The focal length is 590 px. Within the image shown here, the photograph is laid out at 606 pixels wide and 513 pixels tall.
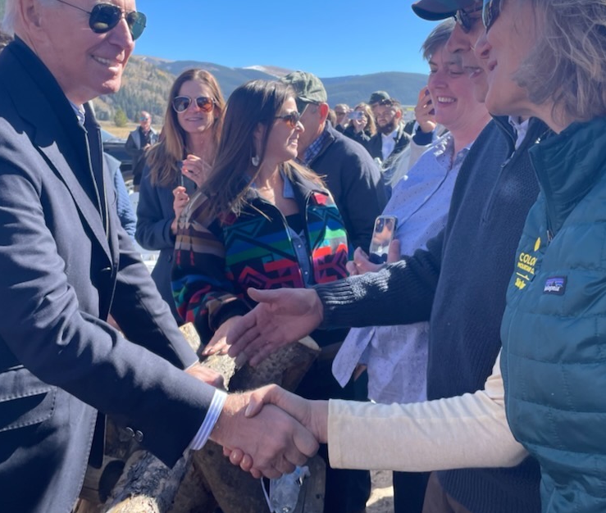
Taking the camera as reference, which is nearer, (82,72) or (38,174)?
(38,174)

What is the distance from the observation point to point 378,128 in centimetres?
1119

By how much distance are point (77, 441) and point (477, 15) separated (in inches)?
80.3

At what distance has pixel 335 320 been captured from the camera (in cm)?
232

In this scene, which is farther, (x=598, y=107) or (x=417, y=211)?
(x=417, y=211)

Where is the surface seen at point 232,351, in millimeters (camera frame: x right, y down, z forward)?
(-290, 389, 2430)

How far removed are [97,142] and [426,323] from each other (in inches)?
57.7

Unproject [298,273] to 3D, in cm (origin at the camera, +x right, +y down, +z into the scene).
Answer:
(-3, 8, 287)

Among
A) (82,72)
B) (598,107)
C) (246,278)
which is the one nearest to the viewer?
(598,107)

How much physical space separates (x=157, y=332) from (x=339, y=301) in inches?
28.9

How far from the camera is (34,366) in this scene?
1552mm

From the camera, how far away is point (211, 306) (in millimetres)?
2618

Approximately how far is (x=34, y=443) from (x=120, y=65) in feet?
4.12

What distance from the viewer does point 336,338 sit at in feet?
10.8

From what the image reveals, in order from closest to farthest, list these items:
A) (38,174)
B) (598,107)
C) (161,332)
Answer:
(598,107), (38,174), (161,332)

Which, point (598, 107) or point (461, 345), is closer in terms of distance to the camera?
point (598, 107)

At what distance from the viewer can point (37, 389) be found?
5.53 ft

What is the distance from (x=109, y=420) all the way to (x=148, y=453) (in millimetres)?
1360

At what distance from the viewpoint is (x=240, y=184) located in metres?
2.90

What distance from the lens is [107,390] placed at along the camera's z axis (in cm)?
163

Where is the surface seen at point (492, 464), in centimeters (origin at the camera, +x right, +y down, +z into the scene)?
(48, 53, 156)

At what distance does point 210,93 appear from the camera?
4296 millimetres

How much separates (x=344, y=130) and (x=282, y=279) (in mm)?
8309
